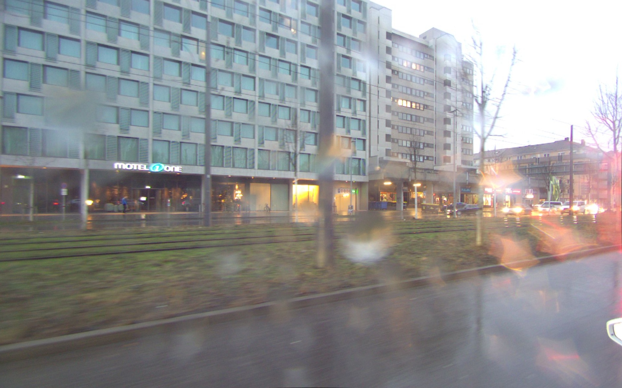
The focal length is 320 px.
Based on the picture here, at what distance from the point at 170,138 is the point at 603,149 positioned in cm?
3484

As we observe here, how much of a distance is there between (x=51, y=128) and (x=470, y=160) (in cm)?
2846

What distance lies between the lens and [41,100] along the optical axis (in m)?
28.7

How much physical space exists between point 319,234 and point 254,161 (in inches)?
1329

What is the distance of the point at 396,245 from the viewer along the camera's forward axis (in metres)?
8.62

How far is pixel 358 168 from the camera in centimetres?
4724

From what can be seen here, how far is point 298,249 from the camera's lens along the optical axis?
8.13 meters

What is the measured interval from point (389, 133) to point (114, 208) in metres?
51.1

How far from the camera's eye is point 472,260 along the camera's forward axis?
679cm

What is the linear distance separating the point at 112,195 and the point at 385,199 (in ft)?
131

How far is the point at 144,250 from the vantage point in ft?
24.6

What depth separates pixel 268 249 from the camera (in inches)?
314

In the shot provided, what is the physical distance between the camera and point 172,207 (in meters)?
36.1

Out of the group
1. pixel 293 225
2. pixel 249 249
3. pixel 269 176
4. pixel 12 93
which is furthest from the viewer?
pixel 269 176

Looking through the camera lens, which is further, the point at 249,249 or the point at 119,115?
the point at 119,115

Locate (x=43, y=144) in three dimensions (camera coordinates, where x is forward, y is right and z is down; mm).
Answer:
(28889, -24422, -4536)

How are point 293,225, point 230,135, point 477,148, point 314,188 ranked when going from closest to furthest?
point 314,188, point 477,148, point 293,225, point 230,135

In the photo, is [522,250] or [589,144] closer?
[522,250]

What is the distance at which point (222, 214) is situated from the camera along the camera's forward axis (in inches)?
1226

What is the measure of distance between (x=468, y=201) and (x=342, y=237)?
3751mm

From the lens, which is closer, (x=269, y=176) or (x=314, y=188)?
(x=314, y=188)

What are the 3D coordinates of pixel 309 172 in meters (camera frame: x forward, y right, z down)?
(6.03, -0.08, -0.44)

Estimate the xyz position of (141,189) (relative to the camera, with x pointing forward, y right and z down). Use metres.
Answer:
(34.67, -18.70, -0.74)
